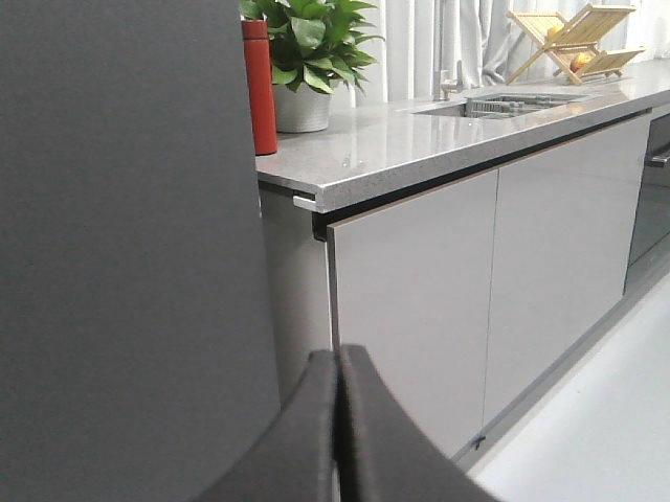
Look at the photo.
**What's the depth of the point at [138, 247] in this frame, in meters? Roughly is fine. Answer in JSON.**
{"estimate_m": 0.54}

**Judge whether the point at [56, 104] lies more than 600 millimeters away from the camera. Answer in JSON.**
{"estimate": false}

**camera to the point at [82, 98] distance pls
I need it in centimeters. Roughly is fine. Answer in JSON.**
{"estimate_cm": 47}

